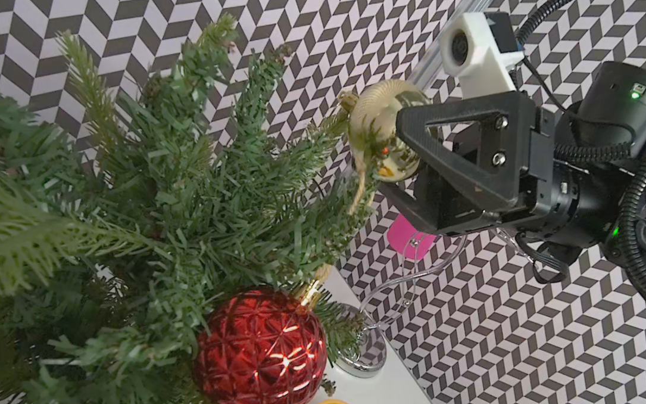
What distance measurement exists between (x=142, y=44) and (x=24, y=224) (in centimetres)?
40.6

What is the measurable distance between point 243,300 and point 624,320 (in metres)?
0.68

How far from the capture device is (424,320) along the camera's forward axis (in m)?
0.79

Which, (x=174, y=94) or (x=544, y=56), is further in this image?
(x=544, y=56)

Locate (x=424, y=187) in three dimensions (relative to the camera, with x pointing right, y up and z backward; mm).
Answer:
(78, 8, -296)

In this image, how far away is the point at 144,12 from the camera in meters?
0.46

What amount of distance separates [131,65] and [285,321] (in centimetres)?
41.9

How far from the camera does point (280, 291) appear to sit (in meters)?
0.17

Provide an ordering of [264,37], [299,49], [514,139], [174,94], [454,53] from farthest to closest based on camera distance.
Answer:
[299,49]
[264,37]
[454,53]
[514,139]
[174,94]

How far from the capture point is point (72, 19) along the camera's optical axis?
0.43m

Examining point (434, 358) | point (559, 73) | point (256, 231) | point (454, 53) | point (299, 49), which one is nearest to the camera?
point (256, 231)

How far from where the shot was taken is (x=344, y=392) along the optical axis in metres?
0.63

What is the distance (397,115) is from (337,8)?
408 mm

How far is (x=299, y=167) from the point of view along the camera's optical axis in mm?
217

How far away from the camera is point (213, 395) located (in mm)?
152

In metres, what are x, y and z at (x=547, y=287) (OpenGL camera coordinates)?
(0.396, -0.141, -0.654)

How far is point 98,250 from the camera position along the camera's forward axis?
152 millimetres

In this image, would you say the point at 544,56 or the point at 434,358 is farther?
the point at 434,358

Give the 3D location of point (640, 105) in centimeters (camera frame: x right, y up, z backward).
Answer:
(21.9, 6.2, -26.5)

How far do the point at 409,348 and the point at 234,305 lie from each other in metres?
0.73

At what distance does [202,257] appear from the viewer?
0.17 m

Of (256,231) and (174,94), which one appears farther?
(256,231)
